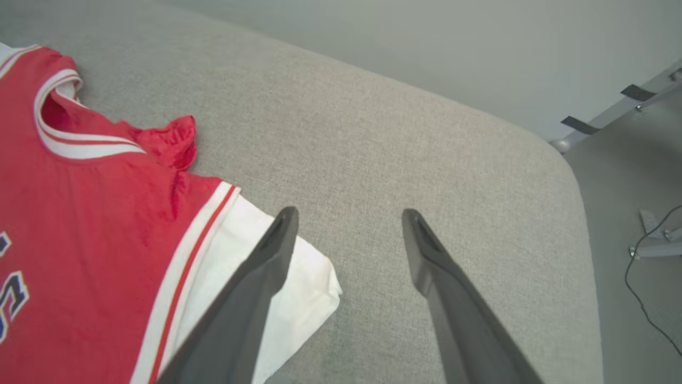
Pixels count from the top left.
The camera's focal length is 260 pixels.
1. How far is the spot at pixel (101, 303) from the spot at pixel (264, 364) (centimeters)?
10.9 cm
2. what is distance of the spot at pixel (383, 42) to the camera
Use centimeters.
46.4 cm
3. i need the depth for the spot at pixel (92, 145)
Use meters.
0.188 m
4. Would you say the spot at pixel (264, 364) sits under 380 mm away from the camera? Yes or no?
Yes
